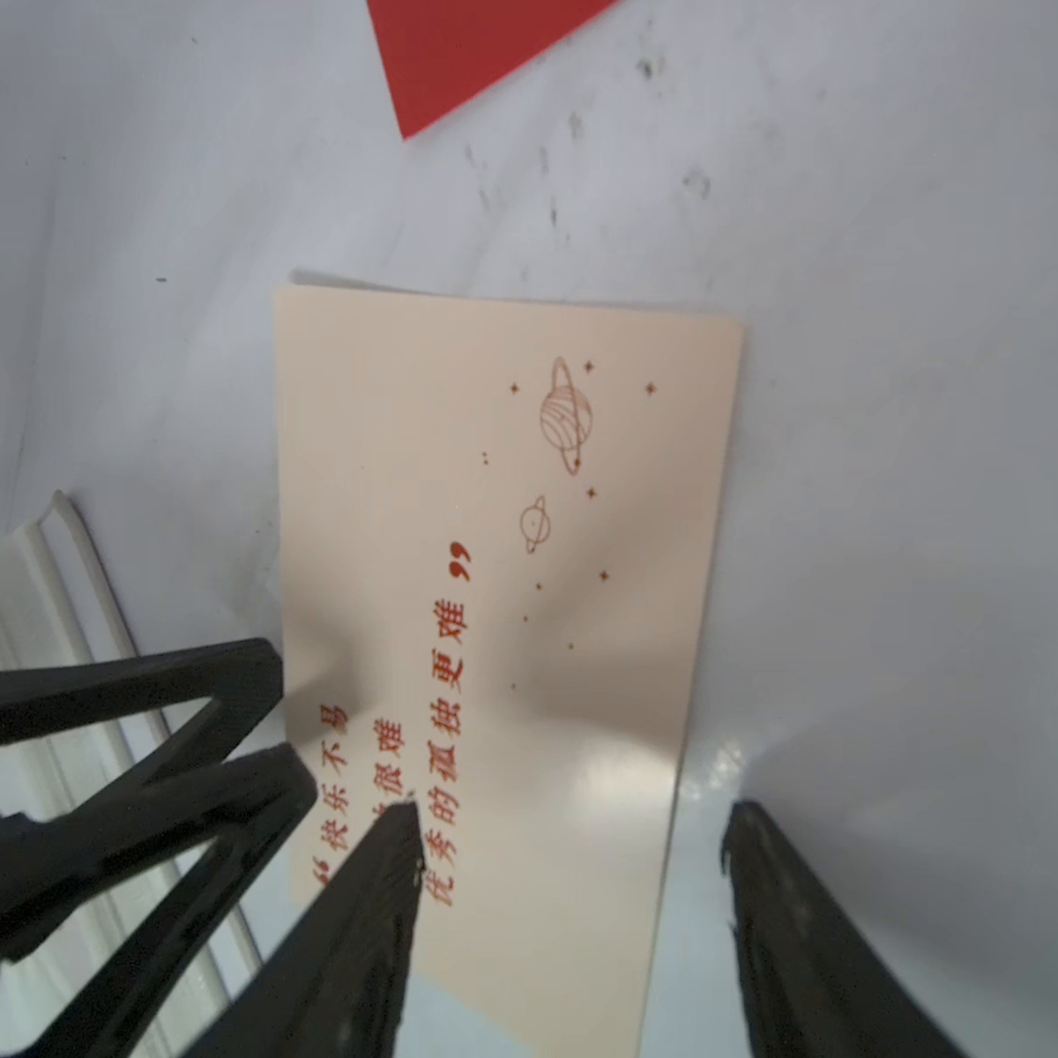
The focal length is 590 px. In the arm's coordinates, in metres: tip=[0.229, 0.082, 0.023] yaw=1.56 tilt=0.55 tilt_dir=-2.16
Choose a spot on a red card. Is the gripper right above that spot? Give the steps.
Red card: at (450, 46)
Going straight down, the gripper lands at: (613, 787)
Offset right in the picture ≈ -0.028 m
Offset up in the picture ≈ 0.119 m
Picture right, in the arm's axes = (cos(yaw), sin(yaw)) = (cos(1.56), sin(1.56)) = (0.011, 1.000)
Picture up, in the arm's axes = (-sin(yaw), cos(yaw)) = (-1.000, 0.011)
Move = offset right * picture right + offset up * picture up = -0.028 * (0.011, 1.000) + 0.119 * (-1.000, 0.011) = (-0.119, -0.027) m
Target = tip + move = (0.229, 0.082) + (-0.119, -0.027) = (0.110, 0.055) m
Length of the move = sqrt((-0.119)^2 + (-0.027)^2) = 0.122 m
Lined up (within 0.02 m)? 0.122 >= 0.02, so no
